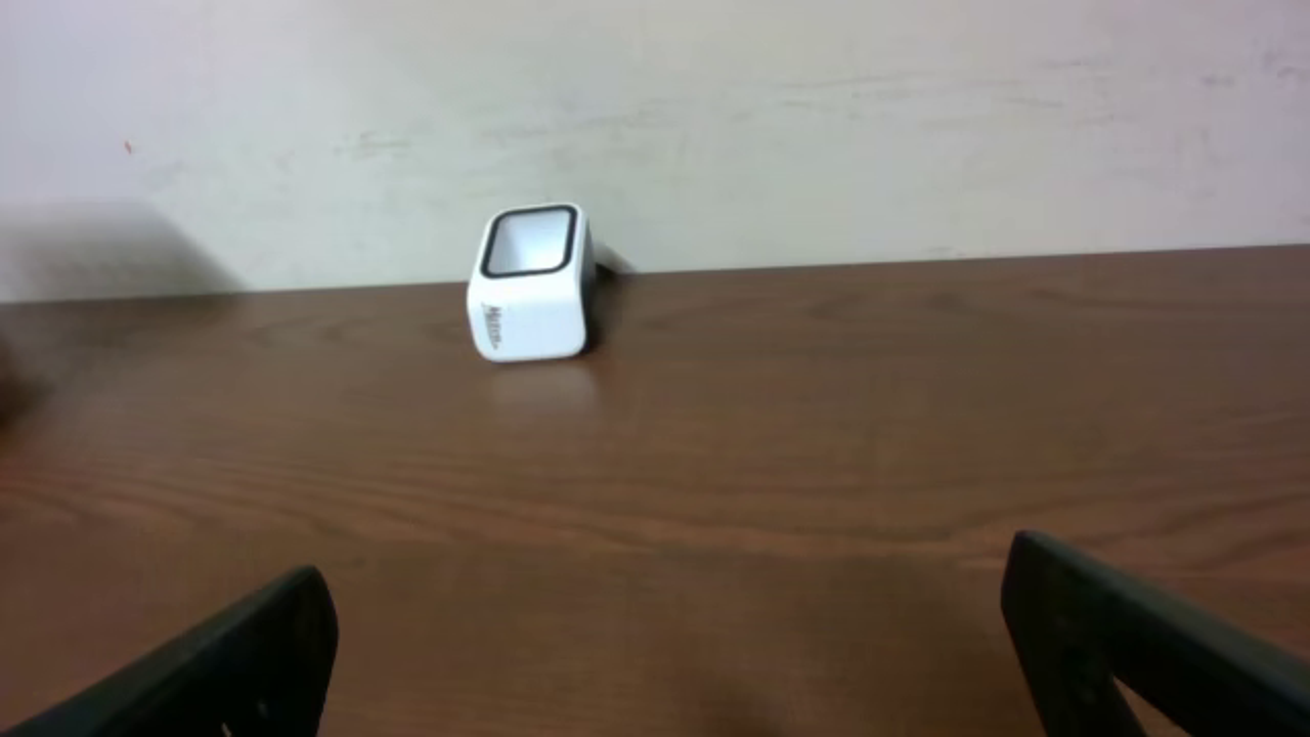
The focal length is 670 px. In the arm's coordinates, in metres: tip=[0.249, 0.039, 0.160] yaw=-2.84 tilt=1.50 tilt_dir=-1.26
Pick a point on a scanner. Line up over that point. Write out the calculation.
Scanner: pixel (531, 285)
Where the gripper would land: below the image
Gap right in the image: about -0.100 m
Gap up in the image: about 0.389 m
Image right, in the arm's axes = (cos(yaw), sin(yaw)) = (cos(-2.84), sin(-2.84)) = (-0.955, -0.297)
Image up, in the arm's axes = (-sin(yaw), cos(yaw)) = (0.297, -0.955)
Move = gap right * image right + gap up * image up = -0.100 * (-0.955, -0.297) + 0.389 * (0.297, -0.955) = (0.211, -0.342) m
New position = tip + move = (0.249, 0.039) + (0.211, -0.342) = (0.460, -0.303) m
Length of the move = sqrt(0.211^2 + (-0.342)^2) = 0.402 m
Lined up before moving (within 0.02 m)? 0.402 >= 0.02, so no
